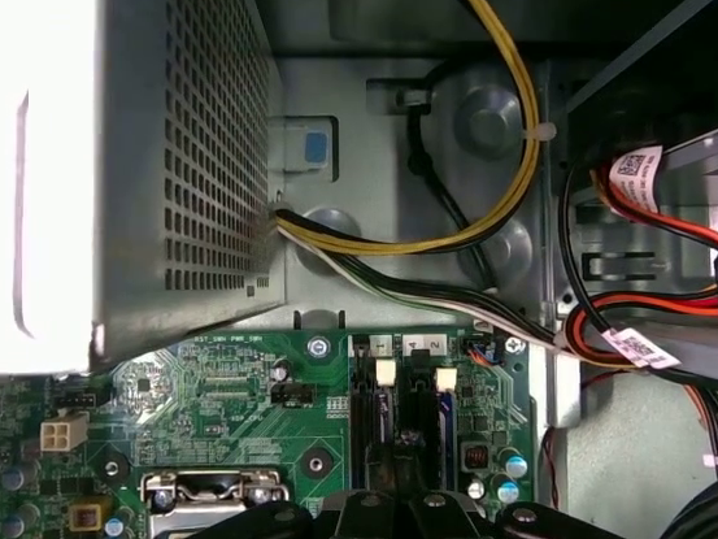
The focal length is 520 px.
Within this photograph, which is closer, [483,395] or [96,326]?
[96,326]

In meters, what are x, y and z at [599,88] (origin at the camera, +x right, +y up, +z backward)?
(0.082, 0.062, -0.174)

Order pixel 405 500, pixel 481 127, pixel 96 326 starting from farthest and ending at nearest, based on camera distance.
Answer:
pixel 481 127 → pixel 405 500 → pixel 96 326

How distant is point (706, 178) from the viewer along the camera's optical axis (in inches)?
5.89

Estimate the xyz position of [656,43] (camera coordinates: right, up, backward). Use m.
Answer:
(0.083, 0.063, -0.141)

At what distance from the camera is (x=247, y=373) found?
7.55 inches

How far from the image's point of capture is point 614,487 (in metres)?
0.21

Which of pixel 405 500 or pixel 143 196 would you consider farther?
pixel 405 500

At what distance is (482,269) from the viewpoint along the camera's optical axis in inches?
7.98

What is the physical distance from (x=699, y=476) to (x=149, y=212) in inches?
9.50

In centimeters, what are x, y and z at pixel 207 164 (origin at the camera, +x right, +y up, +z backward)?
(-2.8, 1.9, -9.4)

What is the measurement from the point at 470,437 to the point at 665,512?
0.310ft

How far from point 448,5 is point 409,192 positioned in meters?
0.07

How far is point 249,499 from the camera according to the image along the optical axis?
0.19 m

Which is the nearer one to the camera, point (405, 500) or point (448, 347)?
point (405, 500)

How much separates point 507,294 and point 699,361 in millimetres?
91

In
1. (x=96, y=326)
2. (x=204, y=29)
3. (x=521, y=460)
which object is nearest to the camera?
(x=96, y=326)

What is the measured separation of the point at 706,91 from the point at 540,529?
0.355 feet

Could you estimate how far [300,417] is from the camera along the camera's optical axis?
7.55 inches

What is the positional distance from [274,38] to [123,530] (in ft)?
0.62

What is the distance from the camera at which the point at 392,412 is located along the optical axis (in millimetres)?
186

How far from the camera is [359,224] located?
0.672 feet

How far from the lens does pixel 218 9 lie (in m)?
0.10
